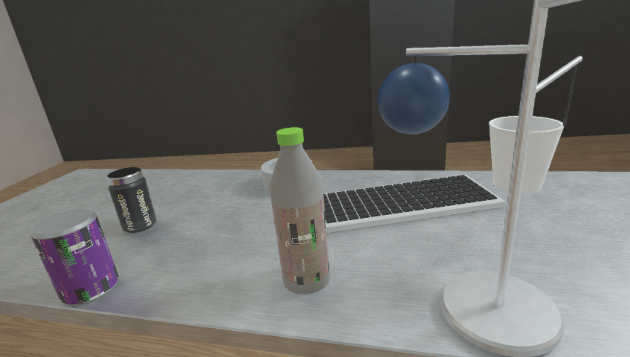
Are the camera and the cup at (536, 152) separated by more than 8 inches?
Yes.
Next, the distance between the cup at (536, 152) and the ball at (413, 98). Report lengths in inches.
Approximately 6.8 inches.
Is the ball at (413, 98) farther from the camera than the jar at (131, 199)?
No.
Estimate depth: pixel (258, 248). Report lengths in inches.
Approximately 22.1 inches.
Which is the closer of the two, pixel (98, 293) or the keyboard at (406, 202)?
Pixel (98, 293).
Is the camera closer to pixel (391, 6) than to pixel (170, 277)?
No.
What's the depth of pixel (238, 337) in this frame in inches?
Approximately 16.2 inches.
